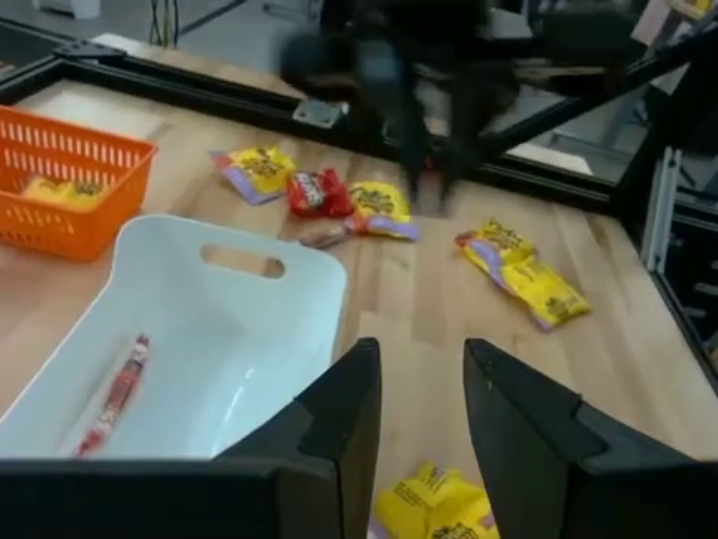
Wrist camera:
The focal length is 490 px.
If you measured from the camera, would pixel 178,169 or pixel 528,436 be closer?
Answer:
pixel 528,436
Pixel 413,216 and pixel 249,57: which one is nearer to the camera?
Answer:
pixel 413,216
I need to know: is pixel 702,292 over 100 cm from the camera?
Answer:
no
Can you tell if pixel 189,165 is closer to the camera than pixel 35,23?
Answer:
yes
